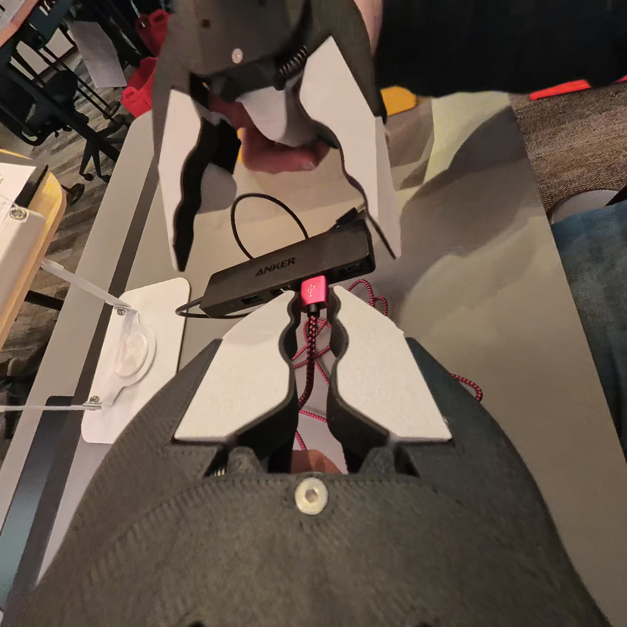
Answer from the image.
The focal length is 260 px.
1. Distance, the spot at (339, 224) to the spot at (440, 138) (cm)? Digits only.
14.8
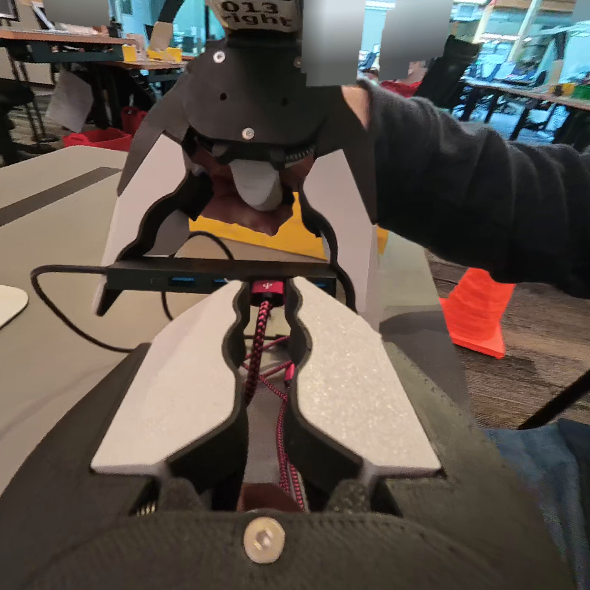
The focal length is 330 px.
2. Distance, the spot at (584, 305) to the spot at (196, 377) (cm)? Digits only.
235.2
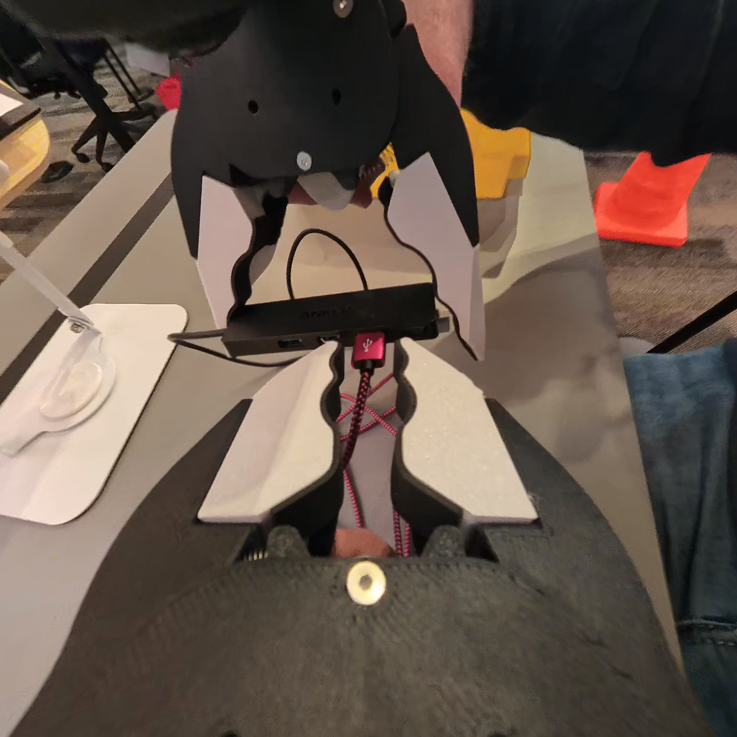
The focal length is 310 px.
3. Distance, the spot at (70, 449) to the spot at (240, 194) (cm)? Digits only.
30.2
